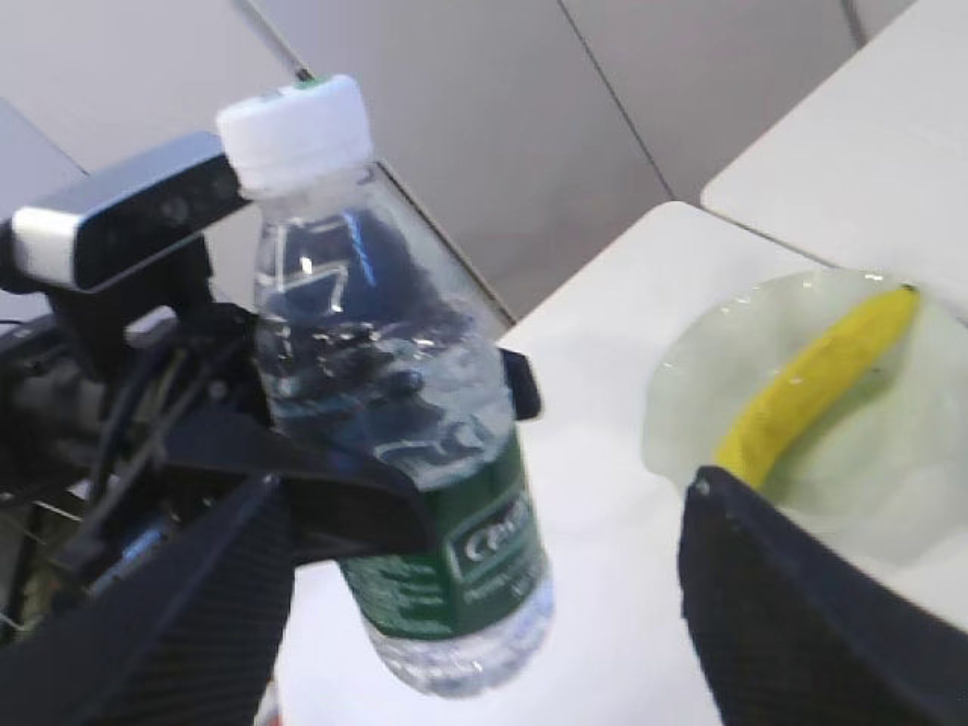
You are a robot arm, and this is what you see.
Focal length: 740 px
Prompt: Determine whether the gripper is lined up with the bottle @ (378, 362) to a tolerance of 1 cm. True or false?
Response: False.

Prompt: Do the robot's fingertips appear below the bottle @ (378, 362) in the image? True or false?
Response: True.

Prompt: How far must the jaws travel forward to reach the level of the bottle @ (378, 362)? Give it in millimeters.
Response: Around 58 mm.

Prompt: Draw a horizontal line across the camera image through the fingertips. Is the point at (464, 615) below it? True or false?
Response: True.

